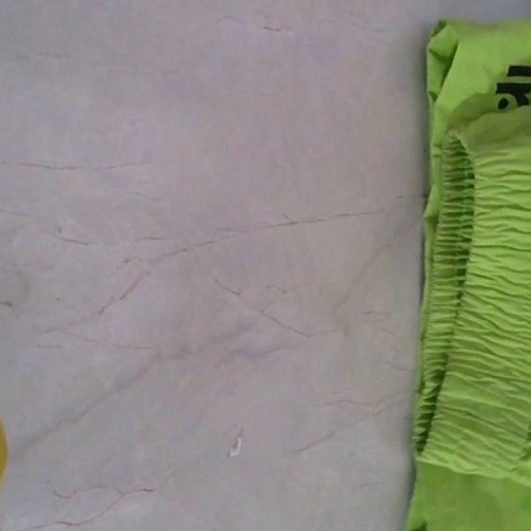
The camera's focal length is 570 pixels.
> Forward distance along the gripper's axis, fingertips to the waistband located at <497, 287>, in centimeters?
Around 16.6 cm
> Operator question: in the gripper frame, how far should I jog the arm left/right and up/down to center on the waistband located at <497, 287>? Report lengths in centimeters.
Right 10.7 cm; down 8.1 cm
